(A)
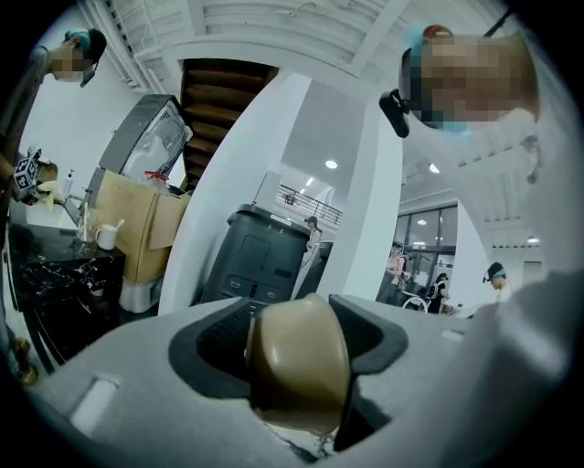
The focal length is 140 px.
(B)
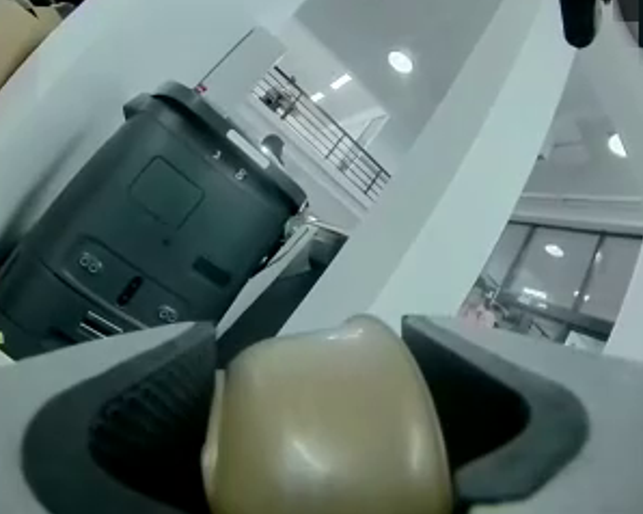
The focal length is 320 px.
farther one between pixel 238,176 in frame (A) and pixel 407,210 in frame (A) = pixel 407,210 in frame (A)
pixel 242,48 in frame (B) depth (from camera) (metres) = 1.794
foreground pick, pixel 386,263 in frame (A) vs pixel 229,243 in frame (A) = pixel 386,263 in frame (A)
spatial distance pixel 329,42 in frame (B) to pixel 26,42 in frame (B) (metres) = 5.776
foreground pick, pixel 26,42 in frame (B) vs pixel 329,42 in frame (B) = pixel 26,42 in frame (B)
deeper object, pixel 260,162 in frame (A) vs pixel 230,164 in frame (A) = pixel 260,162 in frame (A)
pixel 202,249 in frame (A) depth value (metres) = 0.844
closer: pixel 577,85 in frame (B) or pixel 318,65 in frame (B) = pixel 577,85 in frame (B)
